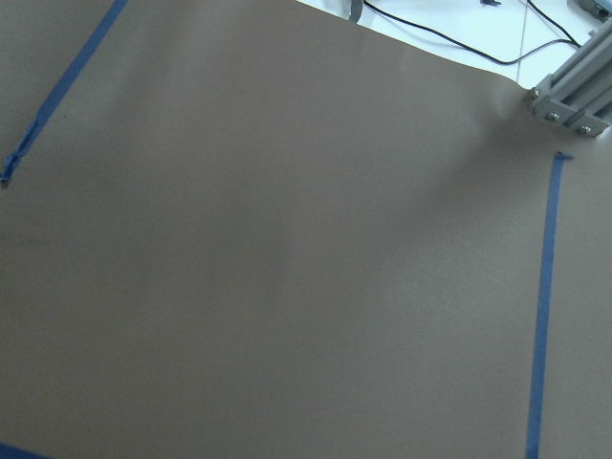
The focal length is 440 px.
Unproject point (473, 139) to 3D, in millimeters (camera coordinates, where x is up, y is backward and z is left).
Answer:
(81, -387, -145)

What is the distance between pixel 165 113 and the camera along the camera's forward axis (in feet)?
1.108

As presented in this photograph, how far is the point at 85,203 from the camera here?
30.2 centimetres

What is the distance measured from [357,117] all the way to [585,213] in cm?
21.3

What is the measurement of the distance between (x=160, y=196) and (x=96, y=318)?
0.092m

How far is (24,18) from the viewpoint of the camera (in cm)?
34.2

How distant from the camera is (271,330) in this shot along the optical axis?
295mm

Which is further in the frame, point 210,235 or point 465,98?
point 465,98

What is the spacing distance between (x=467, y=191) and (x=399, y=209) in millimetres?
64

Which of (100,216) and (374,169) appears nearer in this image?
(100,216)

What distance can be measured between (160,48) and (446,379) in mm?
332

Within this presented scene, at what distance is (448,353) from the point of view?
1.027ft

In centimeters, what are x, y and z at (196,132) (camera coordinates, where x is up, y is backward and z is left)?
(7.6, -33.7, 8.3)

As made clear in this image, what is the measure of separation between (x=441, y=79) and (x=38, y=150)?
33.3cm

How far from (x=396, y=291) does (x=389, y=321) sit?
0.023 metres

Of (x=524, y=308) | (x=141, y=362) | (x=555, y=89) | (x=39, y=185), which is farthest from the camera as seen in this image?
(x=555, y=89)

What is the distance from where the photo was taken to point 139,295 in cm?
28.7

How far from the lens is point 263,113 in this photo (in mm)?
355

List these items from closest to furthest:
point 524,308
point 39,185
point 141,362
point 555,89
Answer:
point 141,362 → point 39,185 → point 524,308 → point 555,89

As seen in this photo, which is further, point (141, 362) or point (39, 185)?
point (39, 185)

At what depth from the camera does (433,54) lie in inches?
16.26

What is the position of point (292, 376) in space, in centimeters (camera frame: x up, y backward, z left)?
(-9.3, -28.6, 0.9)

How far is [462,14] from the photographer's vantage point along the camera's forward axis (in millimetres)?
597
